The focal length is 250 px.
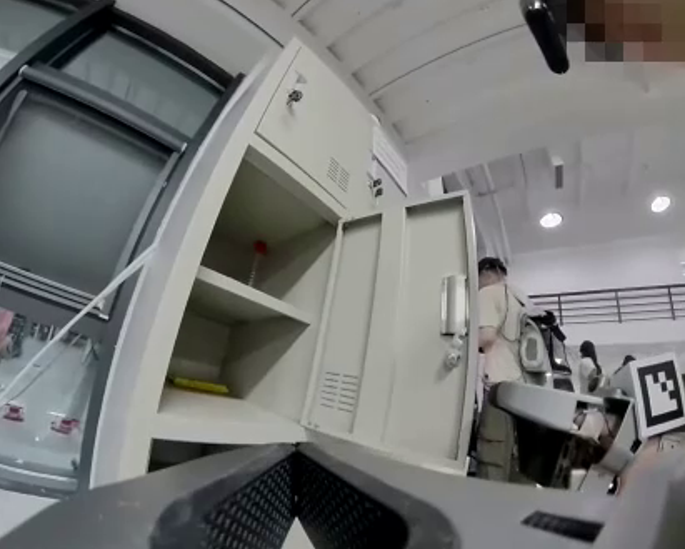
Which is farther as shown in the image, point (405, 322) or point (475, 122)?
point (475, 122)

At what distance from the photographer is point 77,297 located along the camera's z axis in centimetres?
55.7

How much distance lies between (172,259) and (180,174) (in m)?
0.878

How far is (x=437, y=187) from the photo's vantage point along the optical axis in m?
2.915

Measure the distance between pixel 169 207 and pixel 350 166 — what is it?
719 mm

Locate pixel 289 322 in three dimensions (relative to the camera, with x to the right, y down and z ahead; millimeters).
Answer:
(-116, 106, 539)

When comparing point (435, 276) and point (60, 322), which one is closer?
point (435, 276)

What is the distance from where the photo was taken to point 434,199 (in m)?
0.454

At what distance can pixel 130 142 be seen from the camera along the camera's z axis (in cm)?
85.8

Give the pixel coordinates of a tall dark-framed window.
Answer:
[35, 206]

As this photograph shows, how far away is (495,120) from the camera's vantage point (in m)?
1.600

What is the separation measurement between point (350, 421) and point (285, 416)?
14.7 cm

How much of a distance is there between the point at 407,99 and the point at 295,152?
1.684 m

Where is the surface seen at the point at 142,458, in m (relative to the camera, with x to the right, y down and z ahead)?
(-0.219, 0.204, 0.180)

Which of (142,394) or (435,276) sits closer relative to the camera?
(142,394)

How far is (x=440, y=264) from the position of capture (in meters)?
0.409

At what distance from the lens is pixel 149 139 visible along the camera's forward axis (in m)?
0.876

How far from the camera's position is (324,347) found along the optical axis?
0.446 meters
